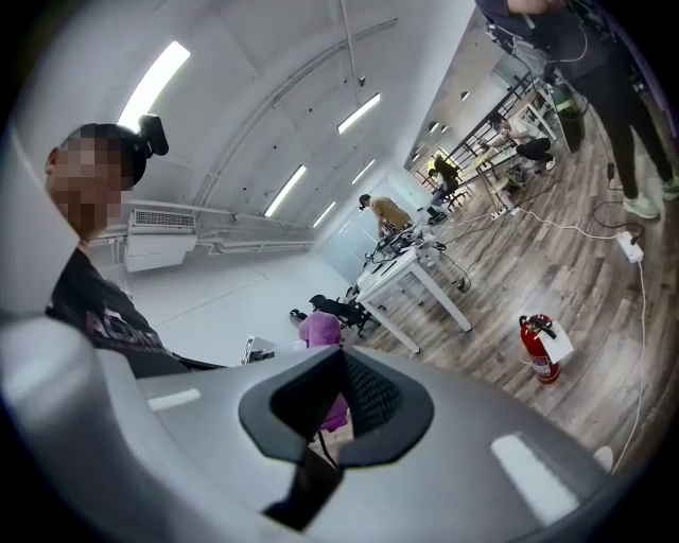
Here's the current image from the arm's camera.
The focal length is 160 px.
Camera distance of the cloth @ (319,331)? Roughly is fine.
The depth is 0.18 m.

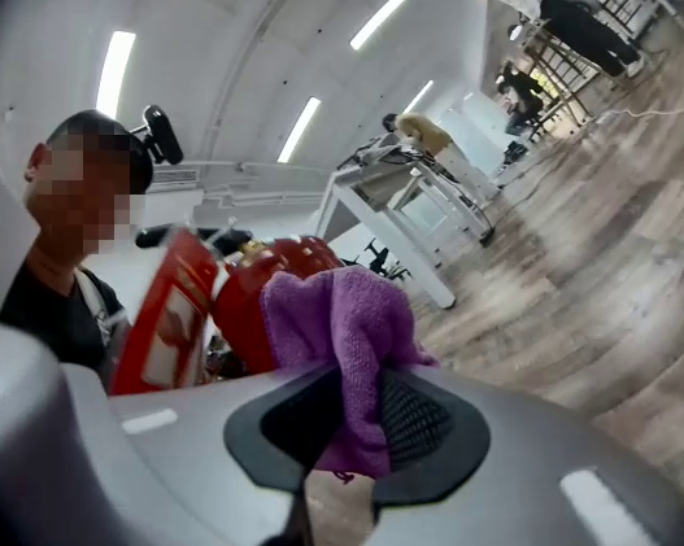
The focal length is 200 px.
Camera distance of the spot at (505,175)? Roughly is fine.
The depth is 2.00 m.

